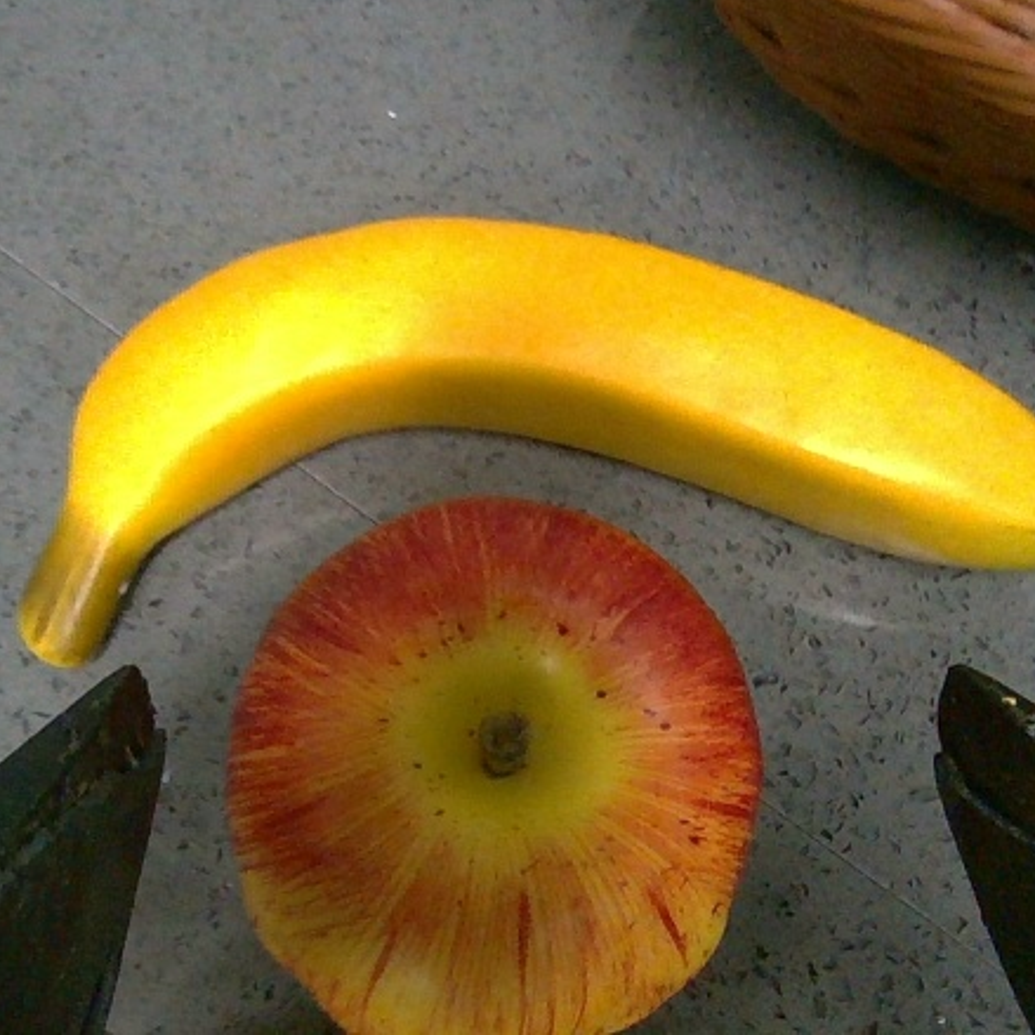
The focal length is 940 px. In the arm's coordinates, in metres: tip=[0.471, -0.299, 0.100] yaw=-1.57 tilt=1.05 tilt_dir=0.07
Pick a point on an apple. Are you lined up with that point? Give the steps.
Apple: pixel (496, 765)
Where the gripper would land, going straight down: (526, 704)
Offset right in the picture ≈ -0.003 m
Offset up in the picture ≈ -0.006 m
Picture right, in the arm's axes = (cos(yaw), sin(yaw)) = (cos(-1.57), sin(-1.57)) = (0.001, -1.000)
Picture up, in the arm's axes = (-sin(yaw), cos(yaw)) = (1.000, 0.001)
Move = offset right * picture right + offset up * picture up = -0.003 * (0.001, -1.000) + (-0.006) * (1.000, 0.001) = (-0.006, 0.003) m
New position = tip + move = (0.471, -0.299) + (-0.006, 0.003) = (0.465, -0.296) m
Distance to move = sqrt((-0.006)^2 + 0.003^2) = 0.007 m
Lined up (within 0.02 m)? 0.007 < 0.02, so yes
